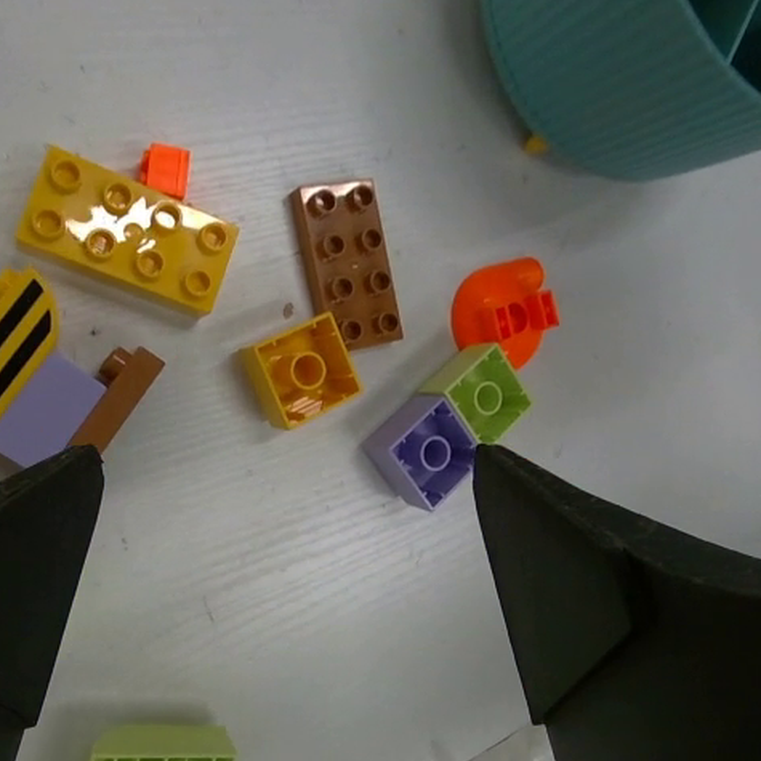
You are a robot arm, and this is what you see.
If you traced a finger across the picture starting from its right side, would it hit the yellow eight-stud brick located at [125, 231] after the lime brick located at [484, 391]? yes
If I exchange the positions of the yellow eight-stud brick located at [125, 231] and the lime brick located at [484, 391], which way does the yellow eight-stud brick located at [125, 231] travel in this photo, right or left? right
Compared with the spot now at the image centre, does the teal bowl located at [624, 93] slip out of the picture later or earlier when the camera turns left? earlier
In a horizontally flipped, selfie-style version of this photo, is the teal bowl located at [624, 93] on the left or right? left
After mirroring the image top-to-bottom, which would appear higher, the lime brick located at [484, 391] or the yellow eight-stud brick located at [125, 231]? the lime brick
